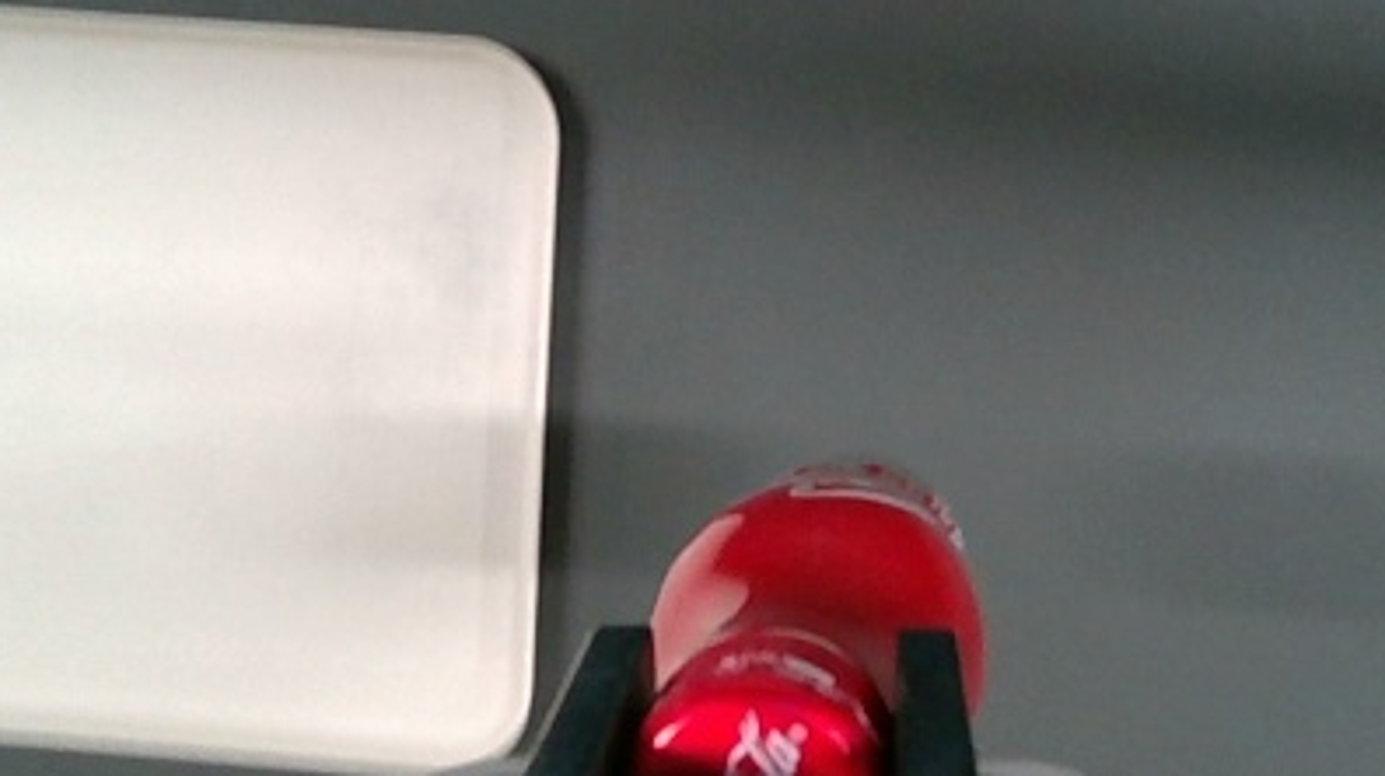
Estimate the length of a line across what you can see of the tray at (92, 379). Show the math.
Real size ≈ 27.1 cm
Edge pixels: (90, 748), (140, 19)
Size in the image = √((140 - 90)² + (748 - 19)²) = 731 px
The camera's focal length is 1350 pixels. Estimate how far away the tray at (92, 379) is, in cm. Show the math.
Depth = focal length · real size / size in the image = 1350 · 27.1 / 731 = 50.0 cm
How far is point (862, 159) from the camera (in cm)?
47.6
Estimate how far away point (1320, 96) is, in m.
0.470
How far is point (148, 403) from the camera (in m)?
0.491
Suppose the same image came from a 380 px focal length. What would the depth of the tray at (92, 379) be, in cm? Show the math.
Depth = focal length · real size / size in the image = 380 · 27.1 / 731 = 14.1 cm
